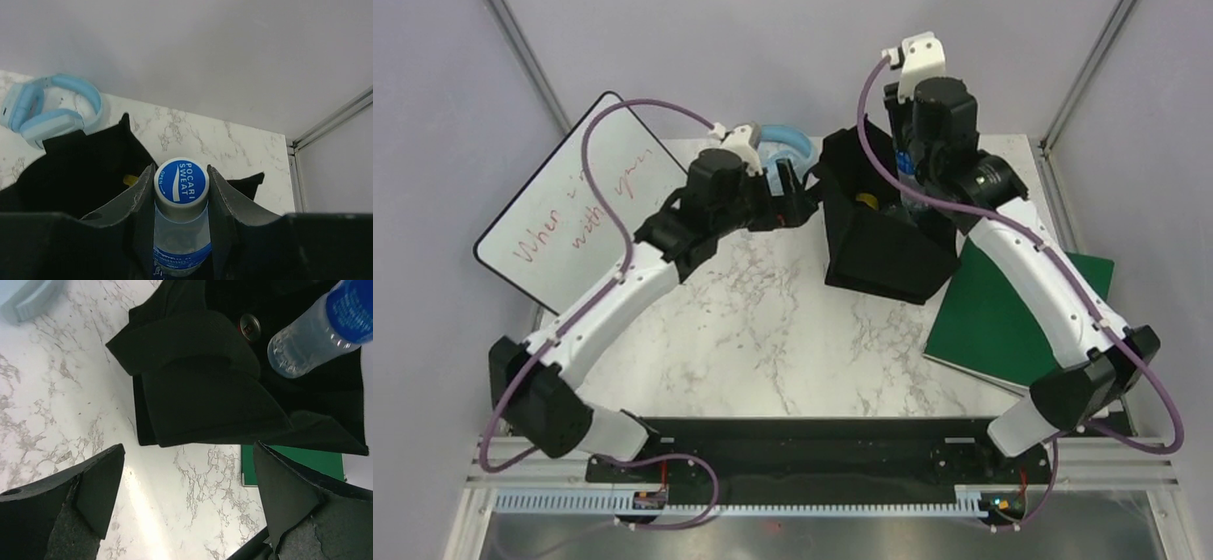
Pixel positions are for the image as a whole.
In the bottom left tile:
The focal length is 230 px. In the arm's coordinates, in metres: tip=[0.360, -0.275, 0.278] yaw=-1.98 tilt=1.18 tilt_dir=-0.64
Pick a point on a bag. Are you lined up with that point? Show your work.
Bag: at (198, 396)
Going straight down, the gripper lands at: (109, 466)
Offset right in the picture: about 0.053 m
Offset up in the picture: about 0.069 m
Picture right, in the arm's axes = (cos(yaw), sin(yaw)) = (cos(-1.98), sin(-1.98)) = (-0.398, -0.917)
Picture up, in the arm's axes = (-sin(yaw), cos(yaw)) = (0.917, -0.398)
Move = offset right * picture right + offset up * picture up = 0.053 * (-0.398, -0.917) + 0.069 * (0.917, -0.398) = (0.042, -0.076) m
Goal = tip + move = (0.360, -0.275) + (0.042, -0.076) = (0.402, -0.351) m
Distance to move = sqrt(0.042^2 + (-0.076)^2) = 0.087 m
Lined up (within 0.02 m)? 0.087 >= 0.02, so no
